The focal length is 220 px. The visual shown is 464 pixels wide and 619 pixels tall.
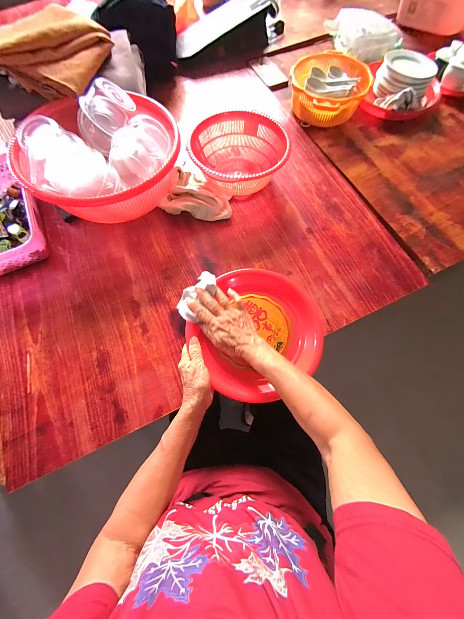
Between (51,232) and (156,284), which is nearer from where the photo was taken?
(156,284)

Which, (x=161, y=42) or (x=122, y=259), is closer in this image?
(x=122, y=259)

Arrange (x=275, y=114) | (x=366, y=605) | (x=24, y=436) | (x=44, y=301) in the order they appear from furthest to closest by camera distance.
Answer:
(x=275, y=114)
(x=44, y=301)
(x=24, y=436)
(x=366, y=605)

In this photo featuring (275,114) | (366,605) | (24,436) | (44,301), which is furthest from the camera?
(275,114)

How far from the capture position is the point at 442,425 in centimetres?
111.5

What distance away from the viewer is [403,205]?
55.3cm

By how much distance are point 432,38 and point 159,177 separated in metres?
1.149

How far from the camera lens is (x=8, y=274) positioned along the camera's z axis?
526 mm

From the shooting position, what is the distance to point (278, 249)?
52.6 cm

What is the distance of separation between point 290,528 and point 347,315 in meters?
0.368

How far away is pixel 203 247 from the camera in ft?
1.754

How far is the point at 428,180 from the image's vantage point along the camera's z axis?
58.1cm

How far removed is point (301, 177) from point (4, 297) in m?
0.778

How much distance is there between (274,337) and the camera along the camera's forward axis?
0.448m

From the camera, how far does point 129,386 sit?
437 mm

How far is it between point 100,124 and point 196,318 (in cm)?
48.9

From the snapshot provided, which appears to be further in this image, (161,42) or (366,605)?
(161,42)

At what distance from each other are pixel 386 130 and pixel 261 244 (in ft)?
1.748

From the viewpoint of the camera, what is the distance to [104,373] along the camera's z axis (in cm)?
44.7

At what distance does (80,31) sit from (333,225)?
733mm

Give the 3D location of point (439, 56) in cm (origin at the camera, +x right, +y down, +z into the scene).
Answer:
(63.6, -77.5, 68.6)

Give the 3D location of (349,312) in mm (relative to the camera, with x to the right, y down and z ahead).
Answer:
(250, 6, 474)

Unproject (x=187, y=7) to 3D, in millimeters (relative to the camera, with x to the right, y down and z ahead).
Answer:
(-163, -1111, 822)
